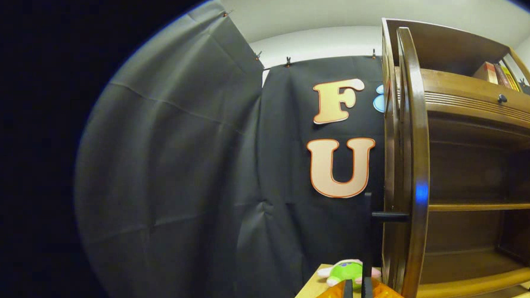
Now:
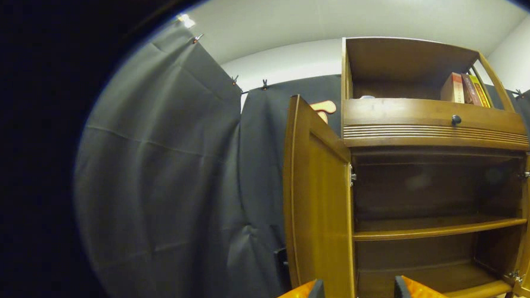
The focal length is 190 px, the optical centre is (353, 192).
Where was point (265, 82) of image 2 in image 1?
[288, 59]
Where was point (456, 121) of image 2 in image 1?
[502, 100]
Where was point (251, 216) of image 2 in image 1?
[267, 192]
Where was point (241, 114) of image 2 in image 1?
[263, 88]
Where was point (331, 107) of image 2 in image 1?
[360, 85]
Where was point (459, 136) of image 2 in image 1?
[505, 114]
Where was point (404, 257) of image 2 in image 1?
[432, 241]
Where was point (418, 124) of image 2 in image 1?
[468, 98]
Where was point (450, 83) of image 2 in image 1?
[483, 70]
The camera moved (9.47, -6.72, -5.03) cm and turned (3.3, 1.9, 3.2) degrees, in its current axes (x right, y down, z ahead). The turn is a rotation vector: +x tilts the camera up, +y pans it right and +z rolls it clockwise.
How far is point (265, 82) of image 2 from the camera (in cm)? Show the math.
In image 1: (288, 59)
Lens distortion: too large to triangulate
Depth: about 101.8 cm
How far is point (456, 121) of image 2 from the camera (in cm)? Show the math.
In image 1: (502, 100)
Lens distortion: too large to triangulate
Depth: about 40.3 cm
